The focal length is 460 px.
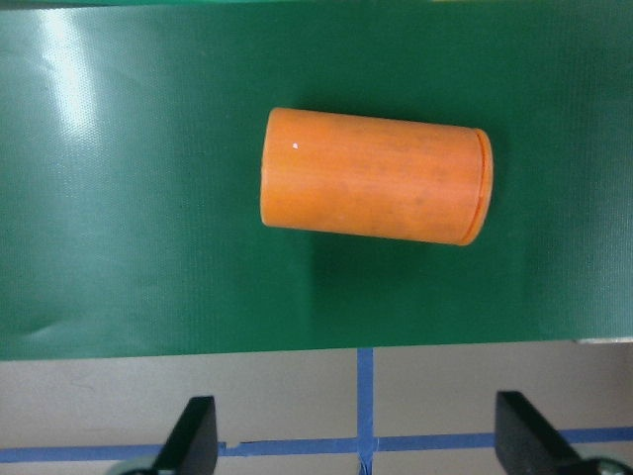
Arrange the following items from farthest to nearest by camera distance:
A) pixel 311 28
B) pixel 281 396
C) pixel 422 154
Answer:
1. pixel 281 396
2. pixel 311 28
3. pixel 422 154

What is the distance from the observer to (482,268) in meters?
0.206

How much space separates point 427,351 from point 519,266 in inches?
3.97

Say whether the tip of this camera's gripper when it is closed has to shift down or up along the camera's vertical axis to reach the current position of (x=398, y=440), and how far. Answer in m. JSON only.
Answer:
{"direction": "down", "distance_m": 0.072}

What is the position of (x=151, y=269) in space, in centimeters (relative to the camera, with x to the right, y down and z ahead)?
(-7.4, 1.4, 20.4)

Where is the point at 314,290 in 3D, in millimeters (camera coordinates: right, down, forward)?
(-2, 24, 206)

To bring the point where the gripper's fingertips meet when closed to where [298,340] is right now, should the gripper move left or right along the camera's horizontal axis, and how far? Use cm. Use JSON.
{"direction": "left", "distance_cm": 2.1}

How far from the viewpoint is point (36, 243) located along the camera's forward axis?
0.202 meters

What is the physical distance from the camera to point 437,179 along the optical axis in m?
0.169

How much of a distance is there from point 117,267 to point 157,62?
0.090 m

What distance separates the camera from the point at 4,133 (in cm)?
19.6

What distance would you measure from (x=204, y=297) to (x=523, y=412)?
13.5cm

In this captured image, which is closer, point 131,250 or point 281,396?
point 131,250

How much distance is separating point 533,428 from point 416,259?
9.5 centimetres

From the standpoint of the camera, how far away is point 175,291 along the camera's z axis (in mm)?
206

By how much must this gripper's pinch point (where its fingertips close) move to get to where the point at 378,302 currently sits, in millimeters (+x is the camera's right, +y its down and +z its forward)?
(15, -28, 47)

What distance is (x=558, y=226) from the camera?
0.671ft

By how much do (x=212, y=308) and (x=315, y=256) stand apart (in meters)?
0.052

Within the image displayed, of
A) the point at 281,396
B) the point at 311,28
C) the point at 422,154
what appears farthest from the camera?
the point at 281,396

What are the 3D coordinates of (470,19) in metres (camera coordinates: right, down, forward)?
(0.063, -0.091, 0.192)

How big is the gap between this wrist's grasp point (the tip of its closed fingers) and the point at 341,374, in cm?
12.9

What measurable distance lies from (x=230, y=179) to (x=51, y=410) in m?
0.204

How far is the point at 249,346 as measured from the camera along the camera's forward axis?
0.208 m

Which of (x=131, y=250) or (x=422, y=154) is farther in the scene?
(x=131, y=250)

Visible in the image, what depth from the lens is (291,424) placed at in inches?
11.43

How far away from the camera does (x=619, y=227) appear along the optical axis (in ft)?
0.673
